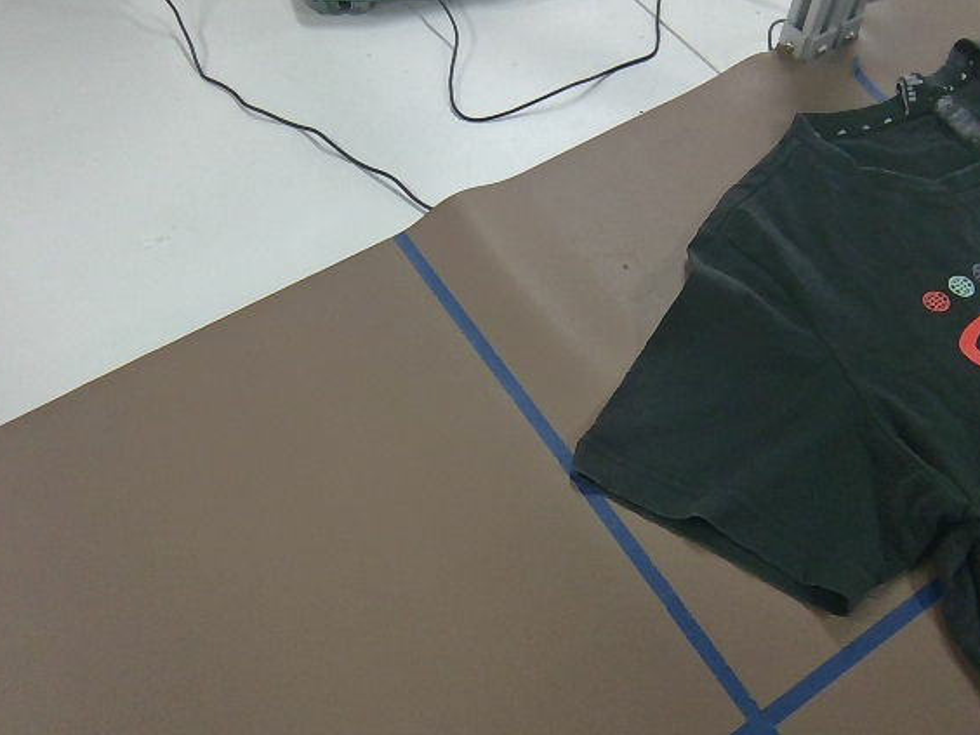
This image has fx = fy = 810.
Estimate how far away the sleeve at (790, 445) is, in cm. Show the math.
True size ≈ 19.2 cm
Endpoints: (641, 353), (913, 522)
Apparent size = √((913 - 641)² + (522 - 353)²) = 320 px
Distance = focal length × true size / apparent size = 810 × 19.2 / 320 = 48.6 cm
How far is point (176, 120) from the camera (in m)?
0.795
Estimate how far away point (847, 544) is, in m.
0.468
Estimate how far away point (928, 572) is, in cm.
46.7
